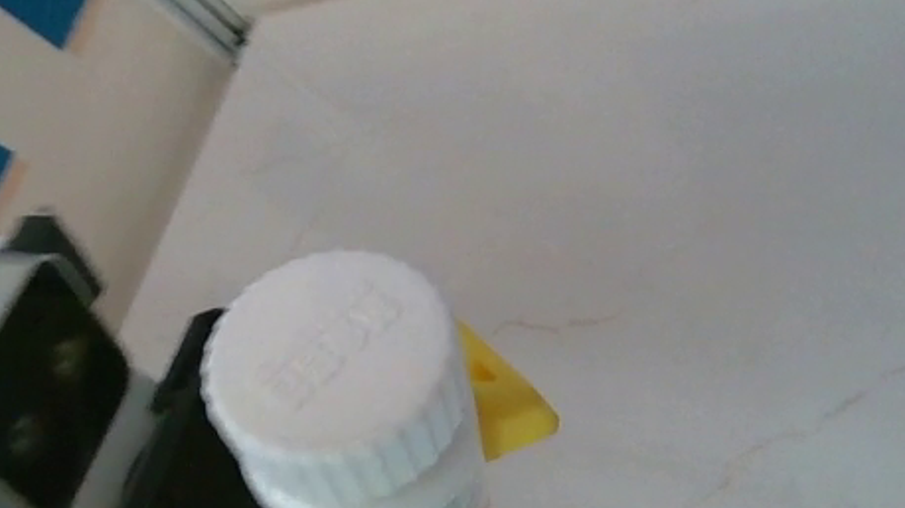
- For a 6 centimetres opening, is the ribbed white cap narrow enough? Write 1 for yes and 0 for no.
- 1
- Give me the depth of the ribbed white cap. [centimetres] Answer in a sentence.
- The ribbed white cap lies at roughly 12 centimetres from the camera.
